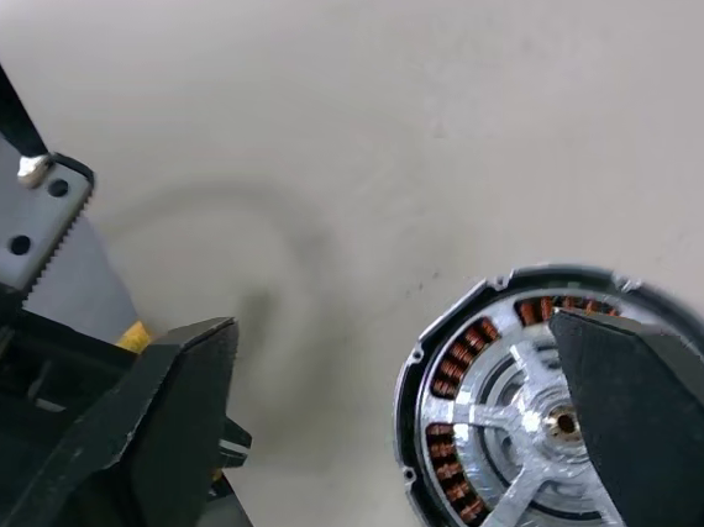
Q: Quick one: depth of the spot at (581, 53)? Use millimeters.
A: 215 millimeters
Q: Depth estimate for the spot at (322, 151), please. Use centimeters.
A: 23.1 centimeters
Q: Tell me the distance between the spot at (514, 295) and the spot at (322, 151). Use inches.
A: 4.7 inches
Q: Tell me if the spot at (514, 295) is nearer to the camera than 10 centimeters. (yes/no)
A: No
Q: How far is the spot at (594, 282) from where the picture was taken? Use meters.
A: 0.148 meters
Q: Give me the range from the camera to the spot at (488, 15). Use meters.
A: 0.238 meters
